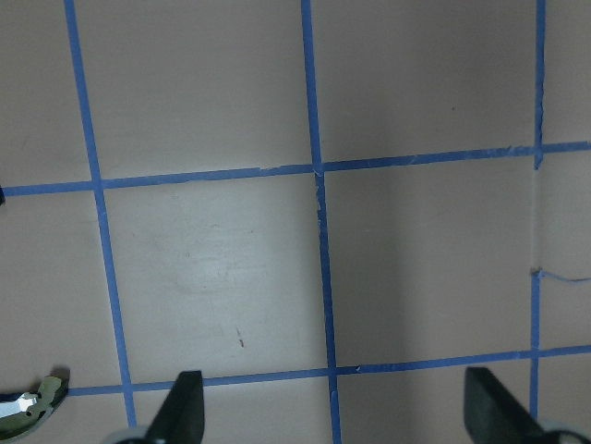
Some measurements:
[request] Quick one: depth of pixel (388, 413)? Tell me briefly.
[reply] Estimated at 0.516 meters.
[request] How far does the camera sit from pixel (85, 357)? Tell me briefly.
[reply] Maybe 0.493 meters.
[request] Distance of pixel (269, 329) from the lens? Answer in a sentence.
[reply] That's 0.494 meters.
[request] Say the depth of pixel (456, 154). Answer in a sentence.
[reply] The depth is 0.466 meters.
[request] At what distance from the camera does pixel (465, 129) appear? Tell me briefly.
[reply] About 0.462 meters.
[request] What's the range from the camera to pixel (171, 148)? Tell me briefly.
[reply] Roughly 0.456 meters from the viewpoint.
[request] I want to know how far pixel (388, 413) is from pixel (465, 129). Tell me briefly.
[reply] Around 0.344 meters, point to point.
